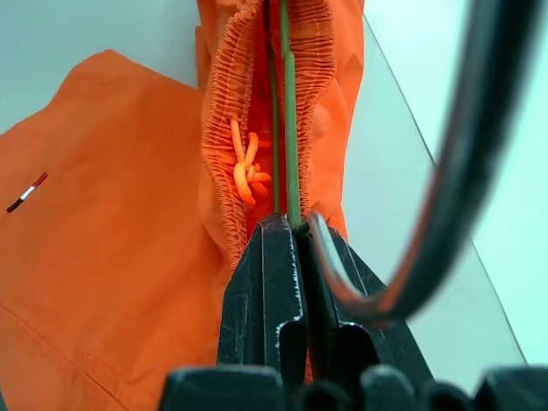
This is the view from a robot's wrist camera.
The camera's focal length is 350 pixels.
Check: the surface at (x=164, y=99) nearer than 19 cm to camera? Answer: no
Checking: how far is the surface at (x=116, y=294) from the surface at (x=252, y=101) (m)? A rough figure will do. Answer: 0.16 m
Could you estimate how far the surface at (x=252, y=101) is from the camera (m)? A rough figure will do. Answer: 0.13 m
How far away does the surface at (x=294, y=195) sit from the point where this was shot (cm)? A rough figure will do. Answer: 10 cm
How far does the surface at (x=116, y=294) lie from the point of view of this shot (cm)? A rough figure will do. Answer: 22 cm
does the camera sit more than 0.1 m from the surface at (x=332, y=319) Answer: no
